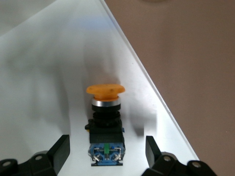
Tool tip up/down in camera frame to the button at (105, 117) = Up.
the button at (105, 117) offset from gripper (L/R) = Left 0.2 centimeters.
